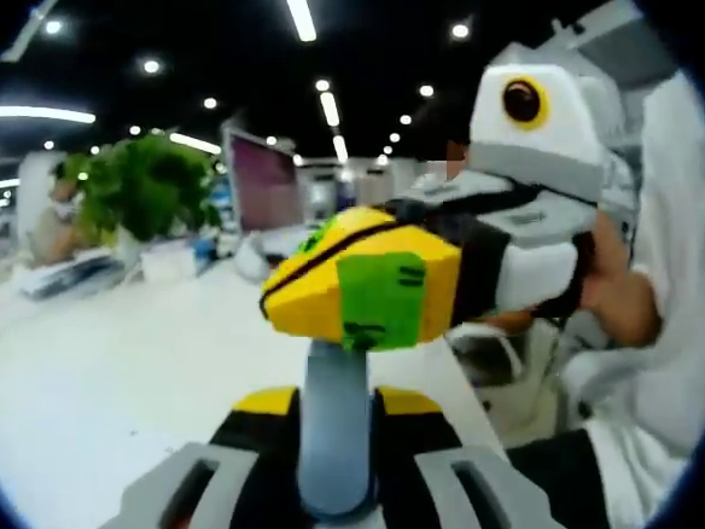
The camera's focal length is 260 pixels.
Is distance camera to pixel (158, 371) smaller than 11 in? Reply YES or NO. YES
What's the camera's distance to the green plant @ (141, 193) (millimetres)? 280 mm, roughly.
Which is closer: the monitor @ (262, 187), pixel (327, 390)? Pixel (327, 390).
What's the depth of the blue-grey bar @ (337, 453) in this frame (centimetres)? About 6.2 cm from the camera.
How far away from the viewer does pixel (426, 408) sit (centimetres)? Looks like 8.5 cm.
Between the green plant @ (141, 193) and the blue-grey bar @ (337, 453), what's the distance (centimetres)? Somewhere around 41.4 cm.
